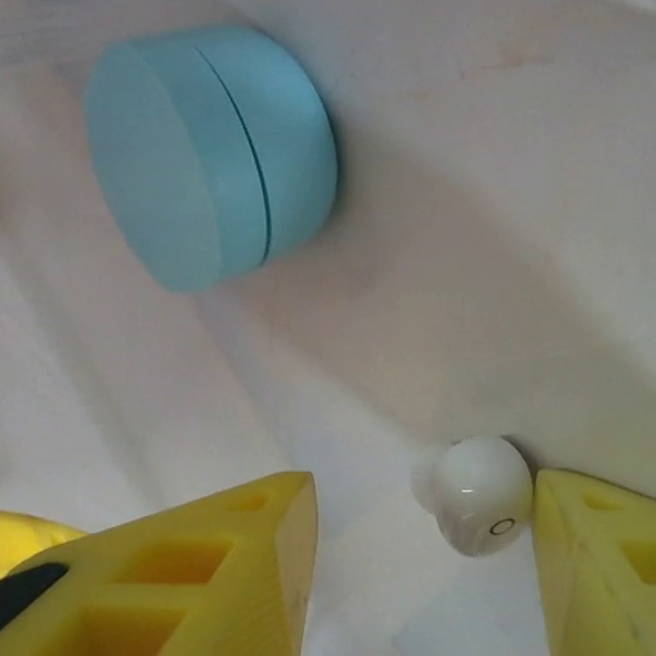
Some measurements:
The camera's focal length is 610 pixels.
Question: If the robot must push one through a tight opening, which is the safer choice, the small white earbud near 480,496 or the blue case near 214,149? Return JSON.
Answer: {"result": "the small white earbud"}

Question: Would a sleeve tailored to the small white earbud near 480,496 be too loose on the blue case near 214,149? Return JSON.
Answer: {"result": "no"}

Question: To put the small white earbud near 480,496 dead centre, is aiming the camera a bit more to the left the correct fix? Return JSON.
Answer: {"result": "no"}

